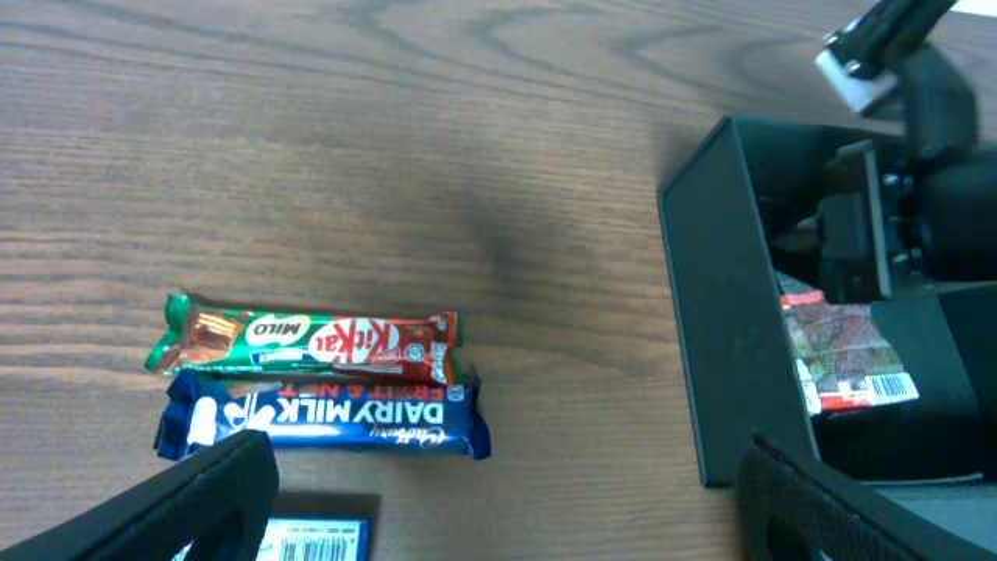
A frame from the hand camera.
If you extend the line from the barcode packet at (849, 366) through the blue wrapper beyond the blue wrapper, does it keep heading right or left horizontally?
left
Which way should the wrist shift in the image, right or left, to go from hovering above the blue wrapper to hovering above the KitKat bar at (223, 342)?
left
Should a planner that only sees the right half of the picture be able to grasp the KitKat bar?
no
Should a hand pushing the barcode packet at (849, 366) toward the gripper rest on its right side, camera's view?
yes
